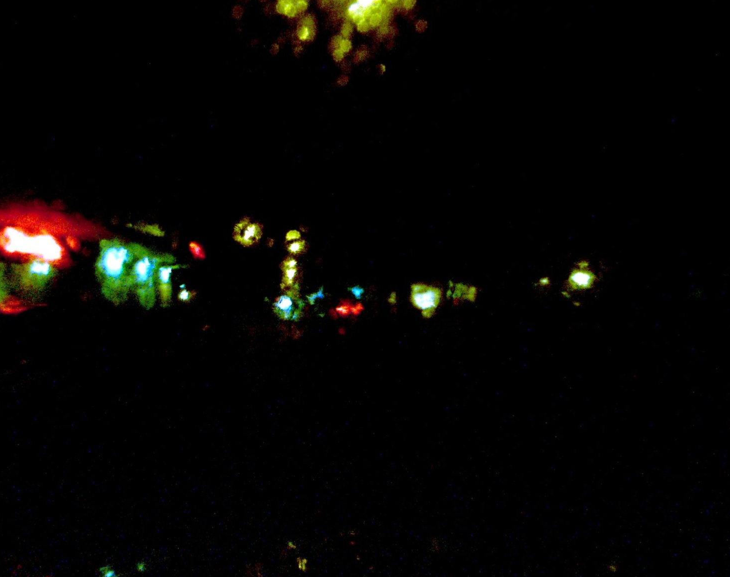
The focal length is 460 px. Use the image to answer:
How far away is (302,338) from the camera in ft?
66.1

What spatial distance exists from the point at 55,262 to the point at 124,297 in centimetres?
604

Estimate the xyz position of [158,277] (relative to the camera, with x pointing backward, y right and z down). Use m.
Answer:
(-23.49, -11.50, -0.60)

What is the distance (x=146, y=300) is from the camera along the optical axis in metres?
21.4

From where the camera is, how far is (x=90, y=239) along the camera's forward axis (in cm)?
1343

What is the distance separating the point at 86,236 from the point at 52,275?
2050 mm

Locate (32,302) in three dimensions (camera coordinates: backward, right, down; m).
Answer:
(-12.72, -10.50, 0.43)

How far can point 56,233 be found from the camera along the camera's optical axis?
11908 mm

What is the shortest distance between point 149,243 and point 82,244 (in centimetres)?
228

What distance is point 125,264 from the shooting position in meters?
18.4

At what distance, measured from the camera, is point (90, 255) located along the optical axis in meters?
15.1

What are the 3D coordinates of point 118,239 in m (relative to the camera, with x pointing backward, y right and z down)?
(-13.89, -8.20, -1.61)

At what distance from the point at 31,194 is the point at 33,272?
445cm

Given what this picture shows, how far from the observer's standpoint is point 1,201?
316 inches

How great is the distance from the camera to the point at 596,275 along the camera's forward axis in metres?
14.8

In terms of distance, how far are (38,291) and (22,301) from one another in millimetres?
785

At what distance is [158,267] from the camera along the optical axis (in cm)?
2271
